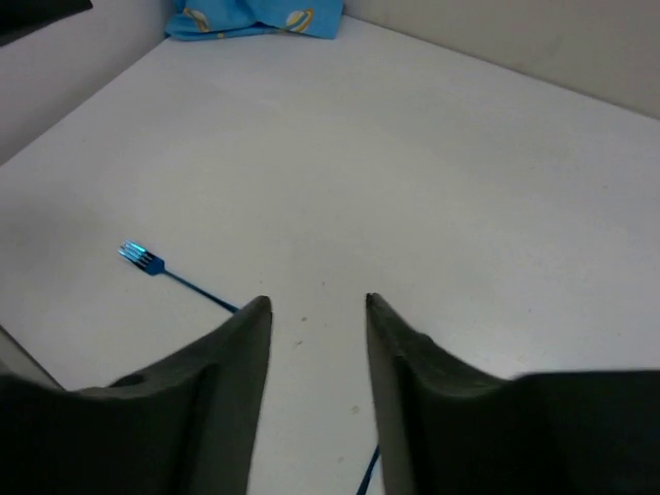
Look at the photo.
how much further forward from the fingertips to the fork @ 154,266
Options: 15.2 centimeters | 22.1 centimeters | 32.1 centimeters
22.1 centimeters

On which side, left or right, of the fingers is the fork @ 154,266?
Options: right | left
left

